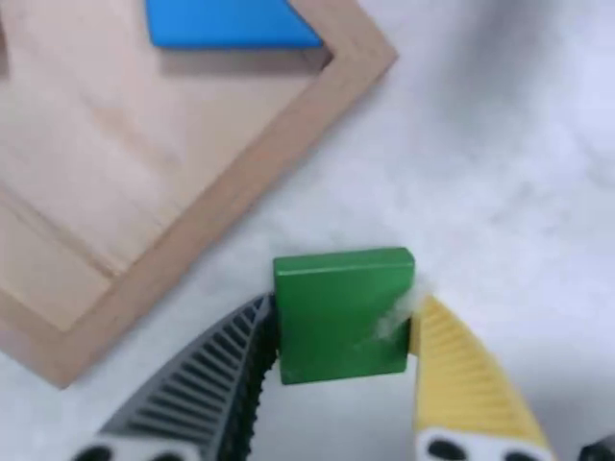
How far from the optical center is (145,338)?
0.126 metres

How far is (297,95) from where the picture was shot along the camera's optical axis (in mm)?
101

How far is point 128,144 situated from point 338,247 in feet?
0.191

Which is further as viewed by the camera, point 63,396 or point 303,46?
point 63,396

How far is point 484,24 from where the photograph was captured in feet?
0.320

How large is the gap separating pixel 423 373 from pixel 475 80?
2.67 inches

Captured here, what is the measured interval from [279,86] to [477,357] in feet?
0.252

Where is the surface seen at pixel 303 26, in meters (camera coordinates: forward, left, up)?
(0.094, 0.001, 0.044)

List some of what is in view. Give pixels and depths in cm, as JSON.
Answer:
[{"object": "wooden tray", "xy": [318, 106], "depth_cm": 9.9}]

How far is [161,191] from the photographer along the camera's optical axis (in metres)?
0.108

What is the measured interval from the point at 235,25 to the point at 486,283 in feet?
0.296

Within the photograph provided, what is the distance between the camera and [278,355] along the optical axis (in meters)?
0.122

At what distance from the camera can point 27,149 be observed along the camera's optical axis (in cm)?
10.4

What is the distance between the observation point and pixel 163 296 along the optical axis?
0.399 ft

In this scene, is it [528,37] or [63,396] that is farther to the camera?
[63,396]

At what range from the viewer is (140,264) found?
0.366 feet

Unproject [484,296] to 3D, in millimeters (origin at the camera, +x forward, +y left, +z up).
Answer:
(120, -49, -18)
